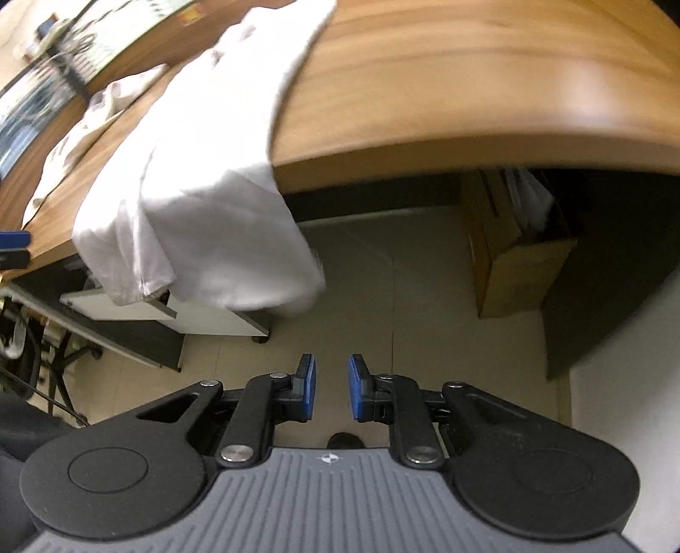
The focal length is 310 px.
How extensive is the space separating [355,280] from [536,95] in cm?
86.2

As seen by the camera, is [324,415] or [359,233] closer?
[324,415]

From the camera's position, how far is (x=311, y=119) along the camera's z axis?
0.643ft

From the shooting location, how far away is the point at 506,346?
2.456ft

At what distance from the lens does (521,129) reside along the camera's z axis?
0.14 metres

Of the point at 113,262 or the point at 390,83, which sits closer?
the point at 390,83

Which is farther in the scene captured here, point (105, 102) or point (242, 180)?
point (105, 102)

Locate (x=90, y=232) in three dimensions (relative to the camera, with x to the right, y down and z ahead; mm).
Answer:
(-253, -57, 264)

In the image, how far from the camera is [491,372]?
0.73 m

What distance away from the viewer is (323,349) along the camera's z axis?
927 mm

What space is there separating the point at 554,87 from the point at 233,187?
0.23 m

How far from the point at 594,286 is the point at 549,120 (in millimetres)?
495

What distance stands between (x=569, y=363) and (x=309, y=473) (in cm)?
77.3

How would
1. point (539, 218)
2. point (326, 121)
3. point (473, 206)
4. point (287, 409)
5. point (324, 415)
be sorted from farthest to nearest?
1. point (324, 415)
2. point (473, 206)
3. point (539, 218)
4. point (326, 121)
5. point (287, 409)

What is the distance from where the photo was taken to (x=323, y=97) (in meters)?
0.21

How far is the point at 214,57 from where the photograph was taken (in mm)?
389

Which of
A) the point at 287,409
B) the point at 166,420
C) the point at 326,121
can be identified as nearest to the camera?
the point at 166,420

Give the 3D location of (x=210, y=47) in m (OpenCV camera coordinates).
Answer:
(-0.291, -0.592, 0.577)

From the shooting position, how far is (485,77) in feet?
0.54

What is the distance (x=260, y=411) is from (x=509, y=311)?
867 mm

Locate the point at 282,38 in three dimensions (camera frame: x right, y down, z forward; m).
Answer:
(-0.054, -0.296, 0.290)

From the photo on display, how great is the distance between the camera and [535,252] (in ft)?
1.74

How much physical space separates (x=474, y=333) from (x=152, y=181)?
826 mm
